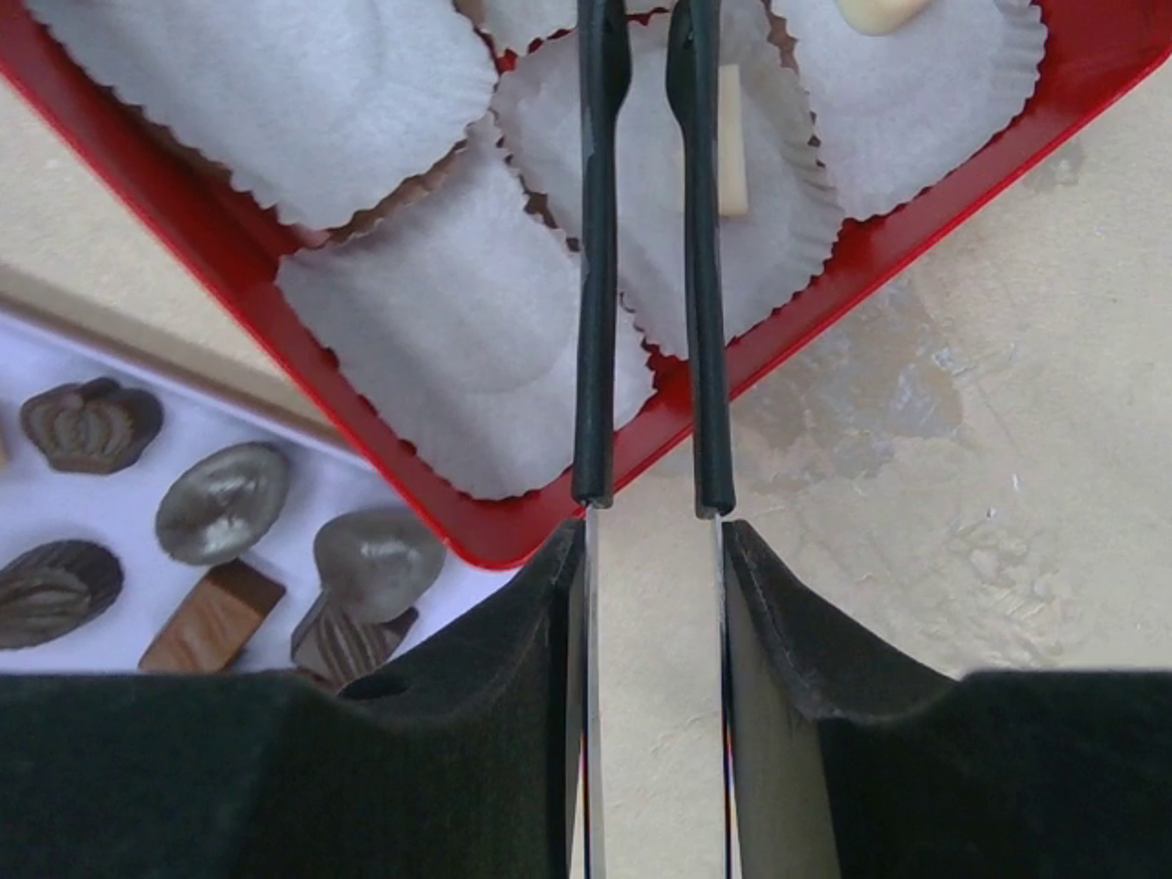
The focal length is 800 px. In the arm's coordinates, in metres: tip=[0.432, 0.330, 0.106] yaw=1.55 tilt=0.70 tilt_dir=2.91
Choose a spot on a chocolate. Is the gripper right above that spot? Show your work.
Chocolate: at (54, 586)
Going straight down, the gripper lands at: (627, 478)
Error right in the picture ≈ -0.145 m
Error up in the picture ≈ -0.030 m
Picture right, in the arm's axes = (cos(yaw), sin(yaw)) = (cos(1.55), sin(1.55)) = (0.021, 1.000)
Picture up, in the arm's axes = (-sin(yaw), cos(yaw)) = (-1.000, 0.021)
Move = error right * picture right + error up * picture up = -0.145 * (0.021, 1.000) + (-0.030) * (-1.000, 0.021) = (0.027, -0.146) m
New position = tip + move = (0.432, 0.330) + (0.027, -0.146) = (0.459, 0.184) m
Distance to move = sqrt(0.027^2 + (-0.146)^2) = 0.148 m
Lined up (within 0.02 m)? 0.148 >= 0.02, so no
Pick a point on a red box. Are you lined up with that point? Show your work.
Red box: at (215, 233)
Going straight down, the gripper lands at: (627, 478)
Error right in the picture ≈ -0.089 m
Error up in the picture ≈ 0.057 m
Picture right, in the arm's axes = (cos(yaw), sin(yaw)) = (cos(1.55), sin(1.55)) = (0.021, 1.000)
Picture up, in the arm's axes = (-sin(yaw), cos(yaw)) = (-1.000, 0.021)
Move = error right * picture right + error up * picture up = -0.089 * (0.021, 1.000) + 0.057 * (-1.000, 0.021) = (-0.059, -0.088) m
New position = tip + move = (0.432, 0.330) + (-0.059, -0.088) = (0.373, 0.242) m
Distance to move = sqrt((-0.059)^2 + (-0.088)^2) = 0.106 m
Lined up (within 0.02 m)? 0.106 >= 0.02, so no
